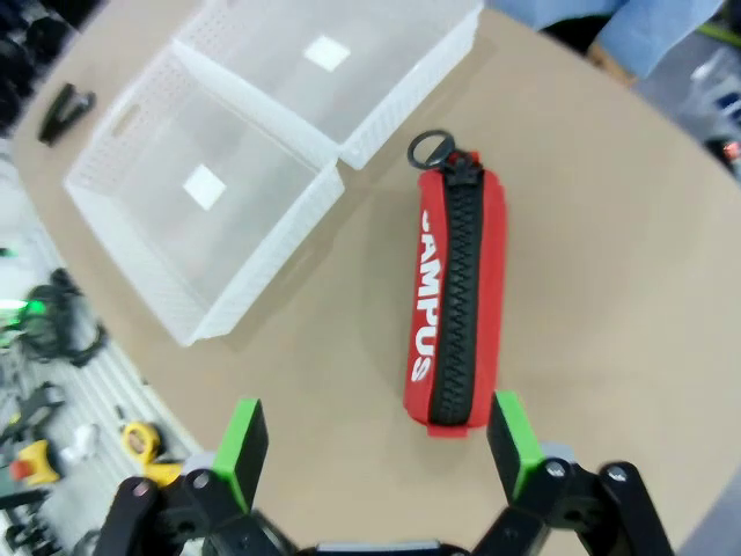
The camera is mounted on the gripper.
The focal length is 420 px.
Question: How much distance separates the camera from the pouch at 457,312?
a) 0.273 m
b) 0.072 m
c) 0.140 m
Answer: a

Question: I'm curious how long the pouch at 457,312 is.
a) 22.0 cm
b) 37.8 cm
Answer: a

